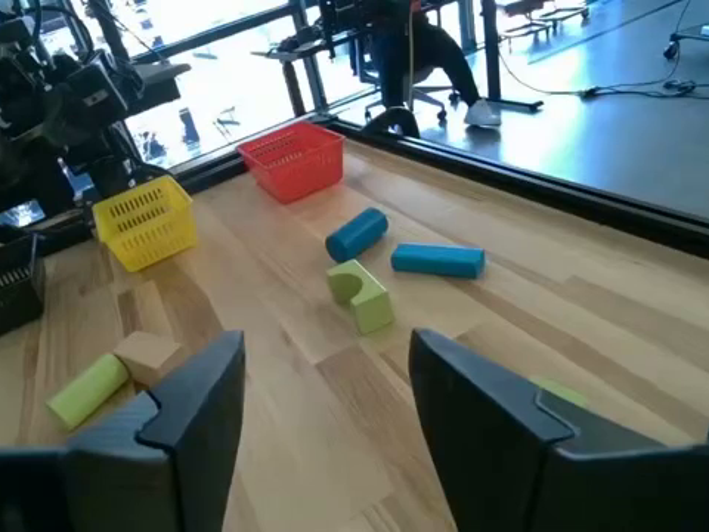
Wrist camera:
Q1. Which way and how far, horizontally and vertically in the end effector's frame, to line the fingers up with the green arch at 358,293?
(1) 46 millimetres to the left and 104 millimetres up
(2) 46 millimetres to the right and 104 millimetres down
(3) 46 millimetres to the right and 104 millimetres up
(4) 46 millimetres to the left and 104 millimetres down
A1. 2

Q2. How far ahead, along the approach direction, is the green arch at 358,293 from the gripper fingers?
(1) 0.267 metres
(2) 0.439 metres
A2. 1

